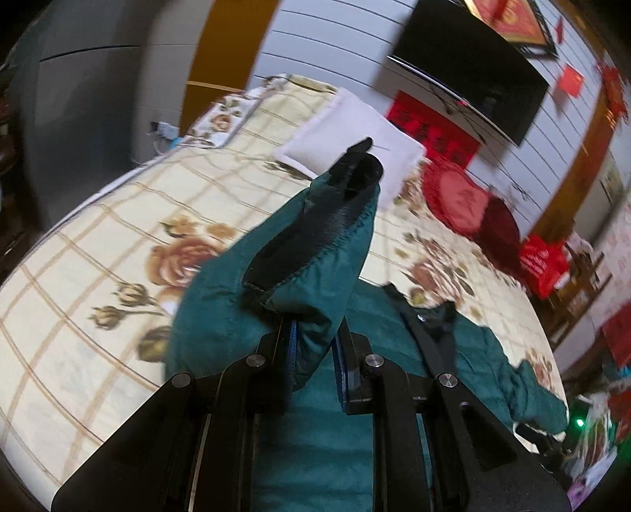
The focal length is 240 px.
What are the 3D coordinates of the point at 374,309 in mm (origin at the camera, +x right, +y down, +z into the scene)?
(92, 77, 351)

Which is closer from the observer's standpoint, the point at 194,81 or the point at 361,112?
the point at 361,112

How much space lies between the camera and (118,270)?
0.859 feet

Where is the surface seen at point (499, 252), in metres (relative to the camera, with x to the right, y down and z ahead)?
(0.951, -0.026, 0.965)

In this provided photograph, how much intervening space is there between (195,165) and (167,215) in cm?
16.3

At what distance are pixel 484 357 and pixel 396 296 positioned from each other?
9.14 inches

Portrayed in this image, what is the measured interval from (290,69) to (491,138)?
1006mm

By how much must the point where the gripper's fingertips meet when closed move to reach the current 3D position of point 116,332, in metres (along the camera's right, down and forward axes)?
(-0.232, 0.053, 0.077)

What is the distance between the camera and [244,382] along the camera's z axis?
0.062 meters

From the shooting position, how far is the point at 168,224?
0.358 metres

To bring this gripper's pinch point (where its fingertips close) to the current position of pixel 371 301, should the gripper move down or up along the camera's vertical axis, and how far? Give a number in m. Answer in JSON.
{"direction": "down", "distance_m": 0.032}

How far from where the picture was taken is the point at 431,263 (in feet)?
1.918

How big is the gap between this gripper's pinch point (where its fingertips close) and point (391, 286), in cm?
31.0

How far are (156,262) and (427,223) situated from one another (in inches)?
35.85

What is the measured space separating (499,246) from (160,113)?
1962 mm

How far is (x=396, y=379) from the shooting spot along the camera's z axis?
0.210 feet

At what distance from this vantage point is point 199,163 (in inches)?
18.95

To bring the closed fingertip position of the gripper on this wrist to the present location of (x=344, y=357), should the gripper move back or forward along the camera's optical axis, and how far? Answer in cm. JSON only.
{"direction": "back", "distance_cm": 5.4}

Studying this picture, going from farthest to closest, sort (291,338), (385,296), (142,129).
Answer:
1. (142,129)
2. (385,296)
3. (291,338)

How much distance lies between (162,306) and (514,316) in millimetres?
921

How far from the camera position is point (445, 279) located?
552mm

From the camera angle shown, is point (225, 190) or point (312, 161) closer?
point (225, 190)

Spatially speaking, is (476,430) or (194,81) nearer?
(476,430)

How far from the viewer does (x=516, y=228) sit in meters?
1.056

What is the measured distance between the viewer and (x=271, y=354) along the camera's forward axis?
0.252 feet

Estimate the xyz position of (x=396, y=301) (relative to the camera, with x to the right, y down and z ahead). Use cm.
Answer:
(13.8, 7.3, 38.2)

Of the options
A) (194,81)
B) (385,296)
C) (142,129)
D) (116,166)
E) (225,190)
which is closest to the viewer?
(385,296)
